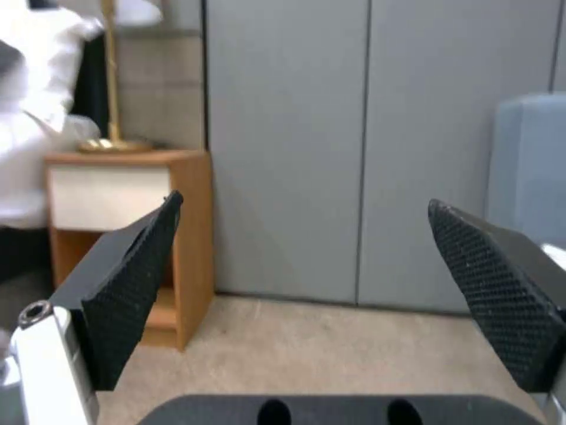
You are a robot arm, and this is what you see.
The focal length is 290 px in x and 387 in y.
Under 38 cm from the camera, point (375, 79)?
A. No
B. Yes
A
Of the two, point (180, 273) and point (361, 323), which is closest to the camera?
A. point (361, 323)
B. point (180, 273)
B
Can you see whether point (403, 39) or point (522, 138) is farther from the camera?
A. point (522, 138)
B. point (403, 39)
B
